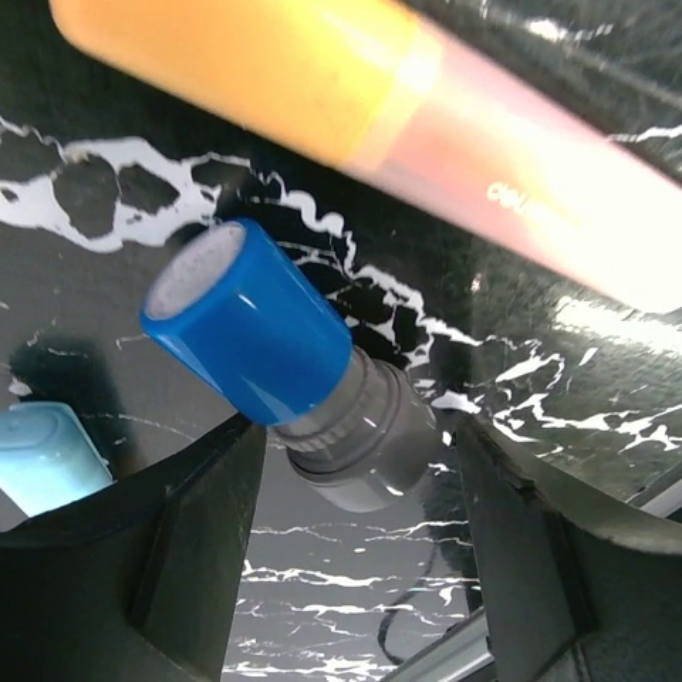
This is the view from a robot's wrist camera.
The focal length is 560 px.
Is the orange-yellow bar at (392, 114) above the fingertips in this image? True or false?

True.

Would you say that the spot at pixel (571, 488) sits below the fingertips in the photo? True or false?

True.

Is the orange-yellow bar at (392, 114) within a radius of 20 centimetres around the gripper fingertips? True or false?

True.

